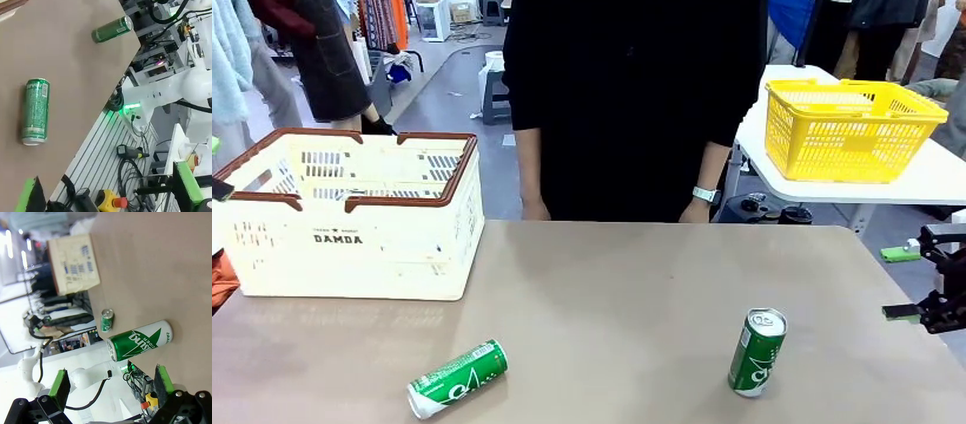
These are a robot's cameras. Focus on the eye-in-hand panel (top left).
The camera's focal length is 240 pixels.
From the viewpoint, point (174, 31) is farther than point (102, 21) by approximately one hundred sixty-nine centimetres.
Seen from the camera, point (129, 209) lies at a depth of ninety-seven centimetres.
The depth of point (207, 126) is three hundred sixty-four centimetres.
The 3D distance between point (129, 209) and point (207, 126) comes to three hundred six centimetres.
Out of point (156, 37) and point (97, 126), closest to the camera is point (97, 126).
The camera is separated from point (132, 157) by one hundred four centimetres.
